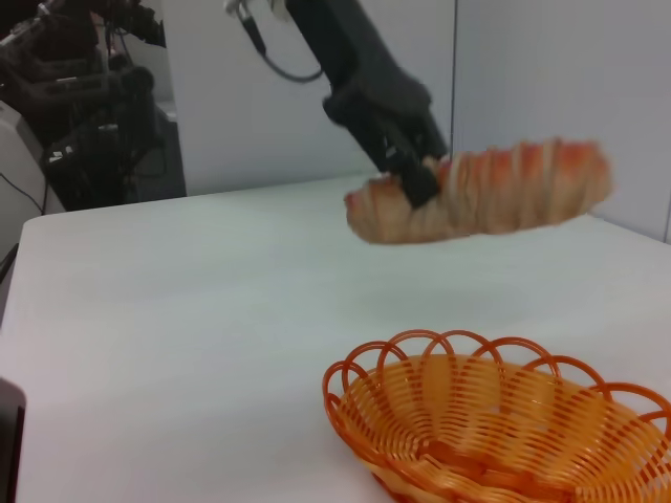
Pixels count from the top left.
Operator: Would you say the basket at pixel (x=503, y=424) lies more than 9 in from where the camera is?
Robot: Yes
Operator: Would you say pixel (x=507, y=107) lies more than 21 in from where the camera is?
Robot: Yes
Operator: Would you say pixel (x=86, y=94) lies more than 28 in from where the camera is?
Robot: Yes
